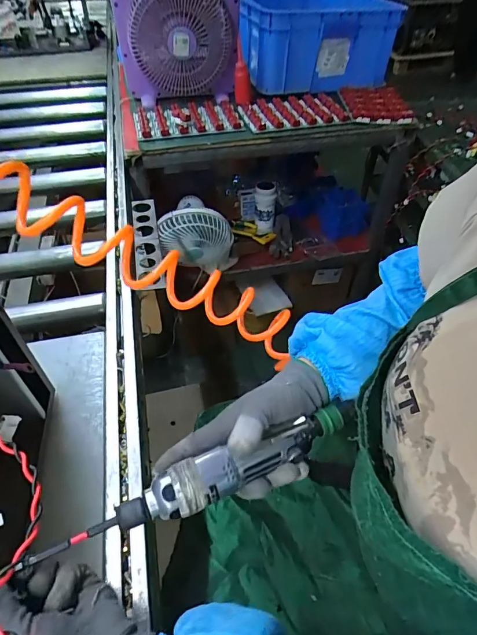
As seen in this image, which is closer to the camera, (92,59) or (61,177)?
(61,177)

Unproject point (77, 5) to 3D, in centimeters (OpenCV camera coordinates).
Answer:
(-83.0, -160.7, 202.8)

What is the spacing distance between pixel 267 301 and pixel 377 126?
0.61 metres

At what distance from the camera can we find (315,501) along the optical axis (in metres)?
0.48

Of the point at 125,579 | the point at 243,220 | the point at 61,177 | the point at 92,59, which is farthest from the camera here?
the point at 92,59

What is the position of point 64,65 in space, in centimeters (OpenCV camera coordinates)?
(-67.4, -98.0, 152.8)

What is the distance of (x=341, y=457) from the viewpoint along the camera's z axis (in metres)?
0.44

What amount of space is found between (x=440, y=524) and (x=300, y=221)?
120.4 centimetres

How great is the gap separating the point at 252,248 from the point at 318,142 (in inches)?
14.52

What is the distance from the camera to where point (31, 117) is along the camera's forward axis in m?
1.15

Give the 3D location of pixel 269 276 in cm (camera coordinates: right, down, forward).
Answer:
(10.2, -13.5, 130.4)

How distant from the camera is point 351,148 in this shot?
42.24 inches

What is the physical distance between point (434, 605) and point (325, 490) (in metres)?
0.20

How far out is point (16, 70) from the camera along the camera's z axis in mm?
1467

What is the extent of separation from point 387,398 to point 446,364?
5.7cm

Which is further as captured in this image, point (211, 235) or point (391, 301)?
point (211, 235)

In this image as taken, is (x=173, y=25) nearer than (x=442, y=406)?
No

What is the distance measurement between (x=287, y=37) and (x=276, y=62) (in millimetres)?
63

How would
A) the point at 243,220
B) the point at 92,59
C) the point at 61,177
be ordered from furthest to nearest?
1. the point at 92,59
2. the point at 243,220
3. the point at 61,177

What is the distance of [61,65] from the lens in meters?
1.52

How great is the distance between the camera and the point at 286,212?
52.57 inches

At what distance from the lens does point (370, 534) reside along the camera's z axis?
0.865 feet

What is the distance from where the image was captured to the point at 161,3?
913 millimetres
